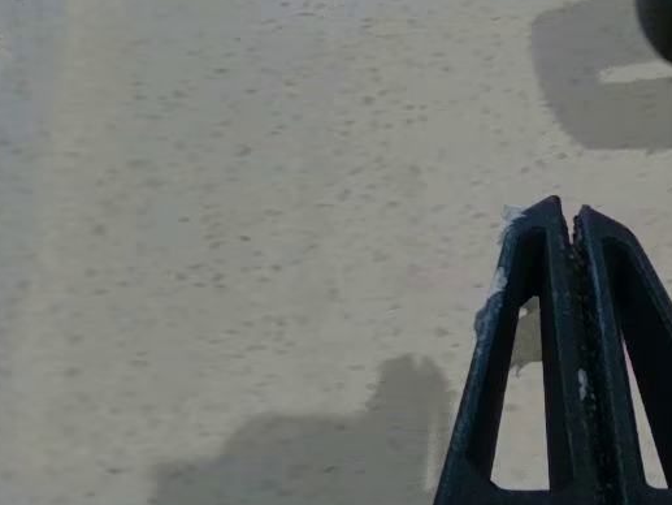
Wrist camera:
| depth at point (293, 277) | 12.0 in. |
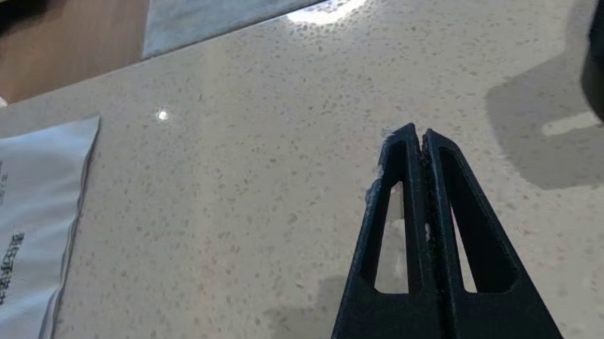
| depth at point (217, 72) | 14.0 in. |
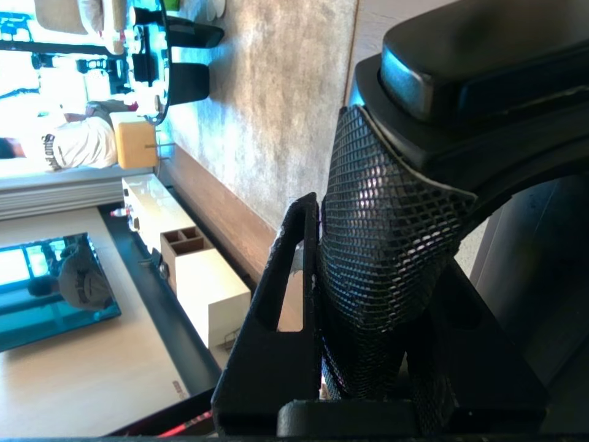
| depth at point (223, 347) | 109.5 in. |
